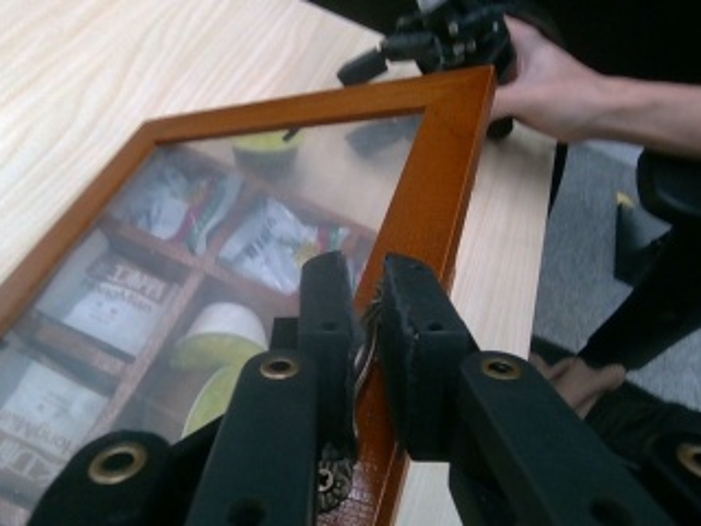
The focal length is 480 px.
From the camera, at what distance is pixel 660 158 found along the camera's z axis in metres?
0.380

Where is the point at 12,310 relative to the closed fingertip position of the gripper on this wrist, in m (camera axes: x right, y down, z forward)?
(-0.158, 0.014, 0.094)

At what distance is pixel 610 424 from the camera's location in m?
0.354

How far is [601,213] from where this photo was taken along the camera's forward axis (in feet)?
4.884

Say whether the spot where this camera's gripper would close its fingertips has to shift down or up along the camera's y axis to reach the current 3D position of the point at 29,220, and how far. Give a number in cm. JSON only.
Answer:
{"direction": "up", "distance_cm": 3.4}

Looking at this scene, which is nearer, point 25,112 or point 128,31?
point 25,112

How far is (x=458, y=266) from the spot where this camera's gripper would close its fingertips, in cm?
25.7

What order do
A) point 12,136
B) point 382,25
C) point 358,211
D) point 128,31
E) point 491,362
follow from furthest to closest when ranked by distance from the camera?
point 382,25 > point 128,31 > point 12,136 > point 358,211 > point 491,362

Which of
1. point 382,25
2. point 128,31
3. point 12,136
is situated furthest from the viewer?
point 382,25

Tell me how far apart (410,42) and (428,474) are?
309 mm

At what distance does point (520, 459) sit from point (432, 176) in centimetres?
13.4

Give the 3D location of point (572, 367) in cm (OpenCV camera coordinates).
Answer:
(17.5, 8.3, 38.8)

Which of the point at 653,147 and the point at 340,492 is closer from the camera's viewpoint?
the point at 340,492

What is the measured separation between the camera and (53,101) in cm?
32.9

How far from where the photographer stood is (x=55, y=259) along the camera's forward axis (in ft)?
0.742

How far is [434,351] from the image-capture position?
0.078 m

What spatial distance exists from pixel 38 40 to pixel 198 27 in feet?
0.424

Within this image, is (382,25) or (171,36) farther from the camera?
(382,25)

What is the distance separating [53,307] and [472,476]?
8.11 inches

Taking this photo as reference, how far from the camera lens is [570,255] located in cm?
135.4

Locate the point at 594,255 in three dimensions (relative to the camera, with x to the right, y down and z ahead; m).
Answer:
(0.683, -0.021, 1.381)

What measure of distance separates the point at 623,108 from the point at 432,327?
0.341 metres

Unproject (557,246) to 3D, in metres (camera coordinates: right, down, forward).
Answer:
(0.571, -0.046, 1.358)

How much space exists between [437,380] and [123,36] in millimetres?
421

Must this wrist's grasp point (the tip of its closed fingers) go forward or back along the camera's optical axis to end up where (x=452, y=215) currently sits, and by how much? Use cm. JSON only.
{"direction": "forward", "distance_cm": 4.5}

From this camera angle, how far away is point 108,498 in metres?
0.052

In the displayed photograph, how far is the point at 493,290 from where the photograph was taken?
356 millimetres
